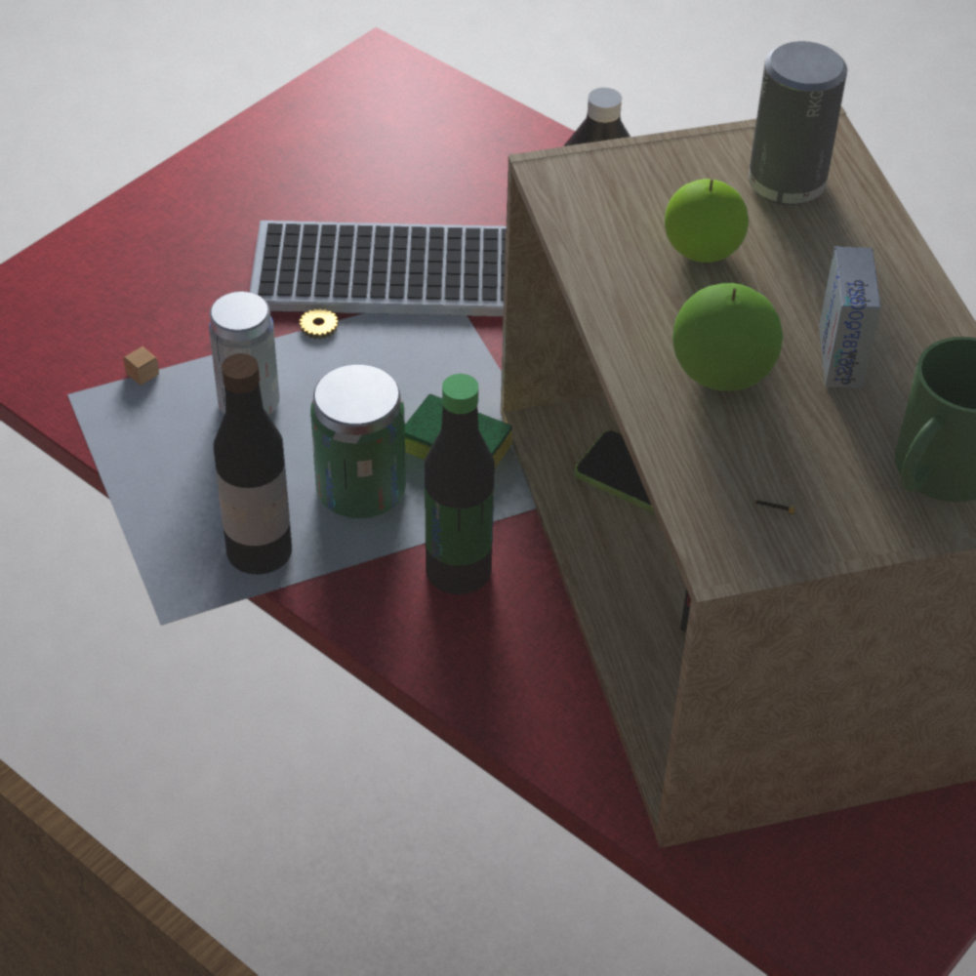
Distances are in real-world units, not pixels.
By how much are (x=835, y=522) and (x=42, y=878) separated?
66.6cm

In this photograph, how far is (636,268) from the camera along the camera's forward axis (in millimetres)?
1558

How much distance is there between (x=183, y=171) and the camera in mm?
2129

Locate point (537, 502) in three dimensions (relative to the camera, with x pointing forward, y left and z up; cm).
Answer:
(179.1, -4.6, -1.3)

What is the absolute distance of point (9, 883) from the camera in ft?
5.168

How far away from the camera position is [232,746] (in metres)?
2.573

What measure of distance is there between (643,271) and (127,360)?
0.586 meters

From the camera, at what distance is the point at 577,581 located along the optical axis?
68.02 inches

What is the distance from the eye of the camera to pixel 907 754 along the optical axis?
5.073 feet

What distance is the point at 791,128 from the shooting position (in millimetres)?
1555

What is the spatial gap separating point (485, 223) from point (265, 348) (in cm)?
37.3

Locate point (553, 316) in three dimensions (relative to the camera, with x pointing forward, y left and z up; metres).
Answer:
(1.793, -0.061, 0.159)

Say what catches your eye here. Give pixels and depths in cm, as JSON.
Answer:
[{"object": "jar", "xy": [248, 335], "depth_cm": 178.4}, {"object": "block", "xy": [141, 365], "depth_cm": 188.6}]

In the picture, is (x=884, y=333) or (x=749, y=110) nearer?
(x=884, y=333)

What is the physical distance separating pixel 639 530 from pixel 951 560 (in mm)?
447

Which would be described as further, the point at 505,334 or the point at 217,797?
the point at 217,797

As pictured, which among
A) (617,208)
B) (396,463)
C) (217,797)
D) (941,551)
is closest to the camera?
(941,551)

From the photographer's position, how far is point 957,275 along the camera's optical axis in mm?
3241
